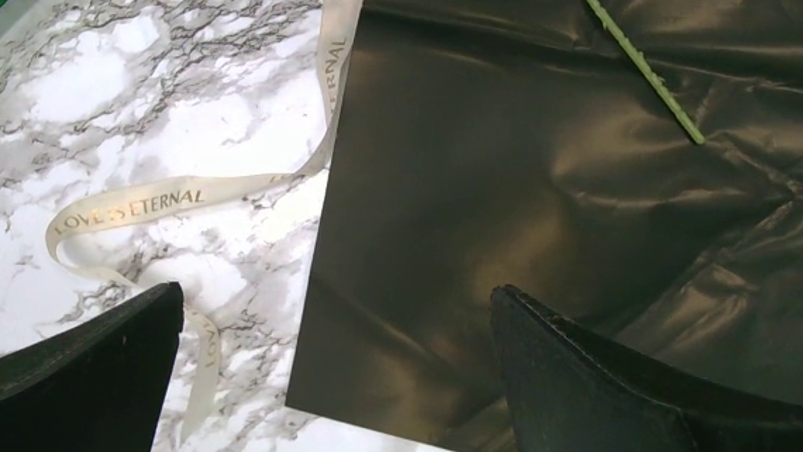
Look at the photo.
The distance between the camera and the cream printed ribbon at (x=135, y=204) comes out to 371 mm.
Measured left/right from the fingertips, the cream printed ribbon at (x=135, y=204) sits 143 mm left.
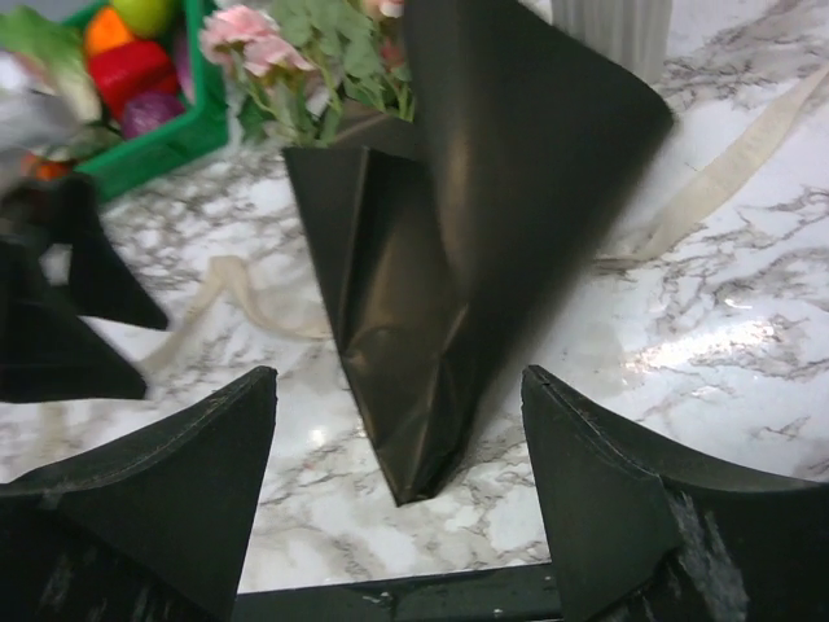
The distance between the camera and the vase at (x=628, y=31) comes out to 338 mm.
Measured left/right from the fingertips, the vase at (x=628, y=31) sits 150 mm right.
